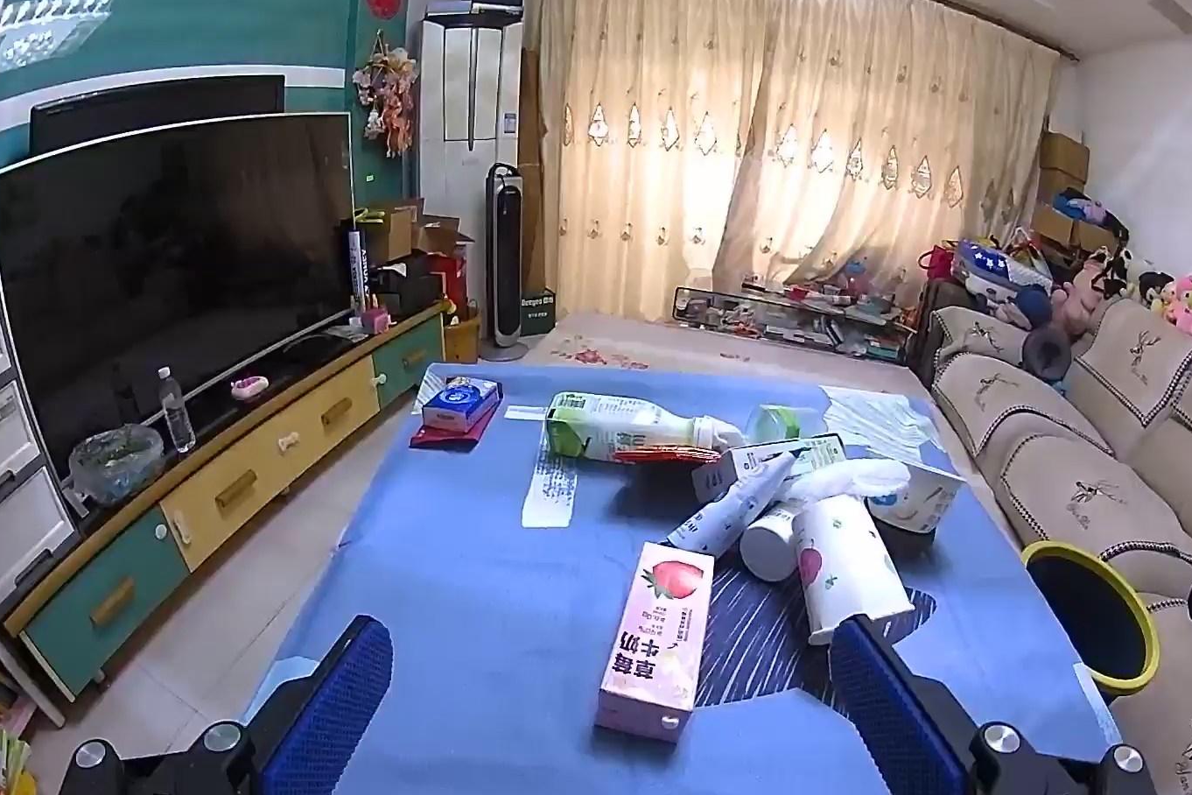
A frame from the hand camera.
<question>Towing the TV and the green-and-white bottle seen at x=627, y=425 away from the lens together, is the TV the trailing one?</question>
<answer>No.</answer>
<question>If the camera fired its flash, would the TV catch less of that light than the green-and-white bottle seen at x=627, y=425?</question>
<answer>Yes.</answer>
<question>A lid slides in horizontally and hides the TV only after hiding the green-and-white bottle seen at x=627, y=425. From which side of the image does it enter: right or left?</question>
<answer>Right.</answer>
<question>If someone pokes the right side of the green-and-white bottle seen at x=627, y=425 from the camera's perspective, does it slide closer or farther with respect to the TV?</question>
<answer>Closer.</answer>
